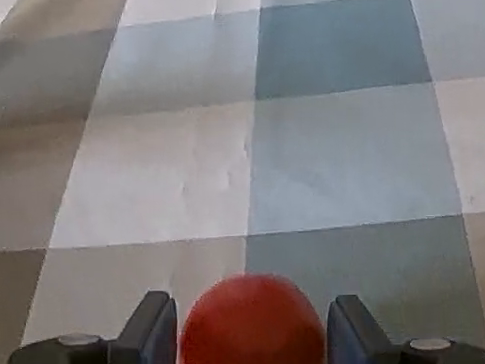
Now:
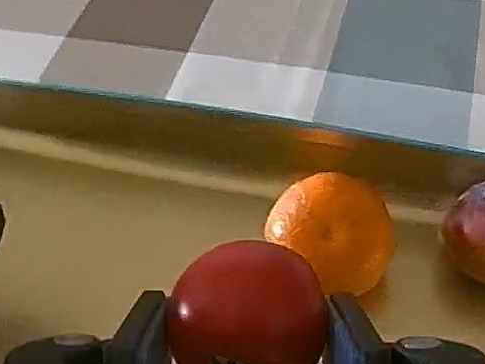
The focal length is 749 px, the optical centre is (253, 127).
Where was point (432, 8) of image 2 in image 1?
[386, 251]
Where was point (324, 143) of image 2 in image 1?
out of view
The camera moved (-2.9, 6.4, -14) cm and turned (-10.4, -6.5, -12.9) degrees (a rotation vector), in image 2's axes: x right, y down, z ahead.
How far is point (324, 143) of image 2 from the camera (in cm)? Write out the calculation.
Match in image 1: out of view, so can't triangulate
Depth ≈ 26.0 cm
